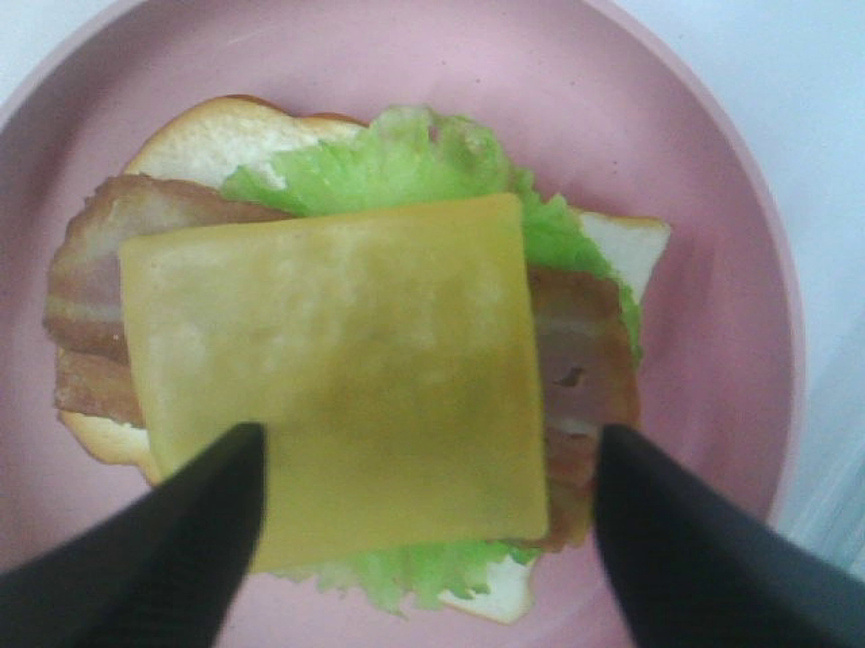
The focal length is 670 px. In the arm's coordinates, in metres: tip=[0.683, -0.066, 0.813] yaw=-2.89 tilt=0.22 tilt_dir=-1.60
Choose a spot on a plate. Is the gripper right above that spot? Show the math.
Plate: at (589, 101)
Going straight down, the gripper lands at: (427, 446)
Error right in the picture ≈ 0.047 m
Error up in the picture ≈ 0.075 m
Picture right, in the arm's axes = (cos(yaw), sin(yaw)) = (cos(-2.89), sin(-2.89)) = (-0.969, -0.249)
Picture up, in the arm's axes = (-sin(yaw), cos(yaw)) = (0.249, -0.969)
Move = error right × picture right + error up × picture up = 0.047 × (-0.969, -0.249) + 0.075 × (0.249, -0.969) = (-0.027, -0.084) m
Target = tip + move = (0.683, -0.066) + (-0.027, -0.084) = (0.656, -0.150) m
Length of the move = √((-0.027)² + (-0.084)²) = 0.088 m
Lined up (within 0.02 m)? 0.088 ≥ 0.02, so no
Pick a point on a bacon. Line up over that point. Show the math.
Bacon: at (130, 205)
Going straight down, the gripper lands at: (427, 446)
Error right in the picture ≈ -0.063 m
Error up in the picture ≈ 0.046 m
Picture right, in the arm's axes = (cos(yaw), sin(yaw)) = (cos(-2.89), sin(-2.89)) = (-0.969, -0.249)
Picture up, in the arm's axes = (-sin(yaw), cos(yaw)) = (0.249, -0.969)
Move = error right × picture right + error up × picture up = -0.063 × (-0.969, -0.249) + 0.046 × (0.249, -0.969) = (0.073, -0.029) m
Target = tip + move = (0.683, -0.066) + (0.073, -0.029) = (0.756, -0.095) m
Length of the move = √(0.073² + (-0.029)²) = 0.079 m
Lined up before the move (within 0.02 m)? 0.079 ≥ 0.02, so no
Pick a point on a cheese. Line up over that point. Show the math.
Cheese: at (371, 334)
Going straight down, the gripper lands at: (427, 446)
Error right in the picture ≈ -0.011 m
Error up in the picture ≈ 0.022 m
Picture right, in the arm's axes = (cos(yaw), sin(yaw)) = (cos(-2.89), sin(-2.89)) = (-0.969, -0.249)
Picture up, in the arm's axes = (-sin(yaw), cos(yaw)) = (0.249, -0.969)
Move = error right × picture right + error up × picture up = -0.011 × (-0.969, -0.249) + 0.022 × (0.249, -0.969) = (0.016, -0.019) m
Target = tip + move = (0.683, -0.066) + (0.016, -0.019) = (0.699, -0.085) m
Length of the move = √(0.016² + (-0.019)²) = 0.025 m
Lined up before the move (within 0.02 m)? 0.025 ≥ 0.02, so no
